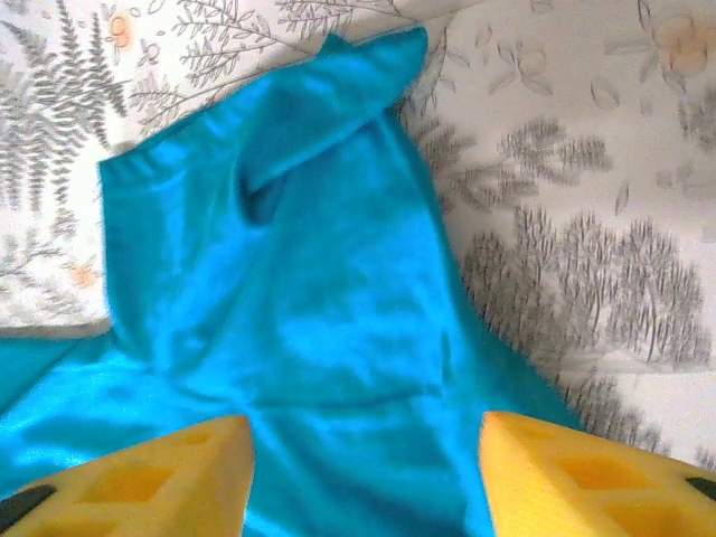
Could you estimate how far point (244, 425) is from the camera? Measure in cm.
8.7 cm
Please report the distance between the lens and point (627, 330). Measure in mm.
136 mm
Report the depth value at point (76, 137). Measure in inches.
8.5 in
